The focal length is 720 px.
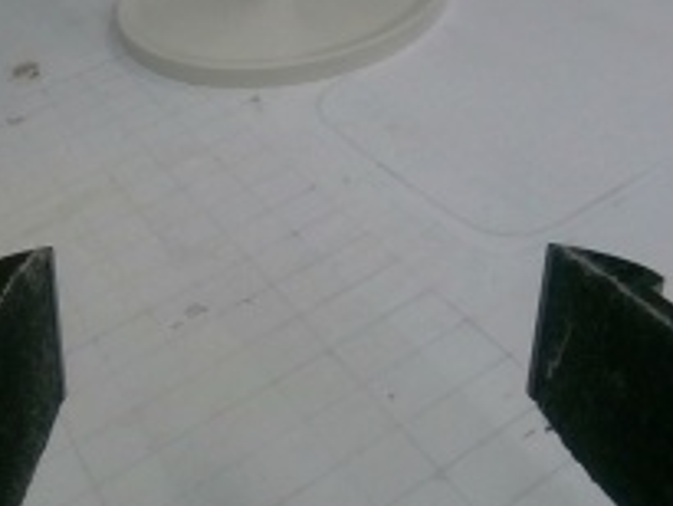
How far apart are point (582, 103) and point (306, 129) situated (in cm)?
12.9

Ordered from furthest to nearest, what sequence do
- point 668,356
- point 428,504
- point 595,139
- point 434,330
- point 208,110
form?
point 208,110 → point 595,139 → point 434,330 → point 428,504 → point 668,356

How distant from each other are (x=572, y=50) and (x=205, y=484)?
0.293 metres

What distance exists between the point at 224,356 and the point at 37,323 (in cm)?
17.4

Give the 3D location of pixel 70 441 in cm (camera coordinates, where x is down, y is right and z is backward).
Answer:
(6.6, -9.3, -23.7)

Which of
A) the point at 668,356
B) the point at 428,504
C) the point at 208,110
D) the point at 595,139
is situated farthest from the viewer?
the point at 208,110

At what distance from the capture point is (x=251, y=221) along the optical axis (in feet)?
1.024

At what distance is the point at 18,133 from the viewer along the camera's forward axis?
0.372m

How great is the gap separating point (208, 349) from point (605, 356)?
0.190 m

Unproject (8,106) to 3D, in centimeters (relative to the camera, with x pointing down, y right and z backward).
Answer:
(-8.5, -19.1, -39.2)

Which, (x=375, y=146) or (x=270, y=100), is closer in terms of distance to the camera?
(x=375, y=146)

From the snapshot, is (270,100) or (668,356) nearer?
(668,356)

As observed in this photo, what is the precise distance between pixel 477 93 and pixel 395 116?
0.043 m

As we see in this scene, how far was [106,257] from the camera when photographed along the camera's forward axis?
30.0cm

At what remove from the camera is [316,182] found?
327mm

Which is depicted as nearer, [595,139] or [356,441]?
[356,441]

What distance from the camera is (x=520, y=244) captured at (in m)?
0.294

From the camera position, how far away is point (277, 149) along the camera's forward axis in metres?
0.347

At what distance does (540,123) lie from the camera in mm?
348

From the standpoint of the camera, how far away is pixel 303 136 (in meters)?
0.353

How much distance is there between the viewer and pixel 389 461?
0.230 meters

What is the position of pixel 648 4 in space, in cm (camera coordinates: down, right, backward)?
(-13.4, 16.5, -41.7)

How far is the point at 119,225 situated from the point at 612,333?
0.853ft
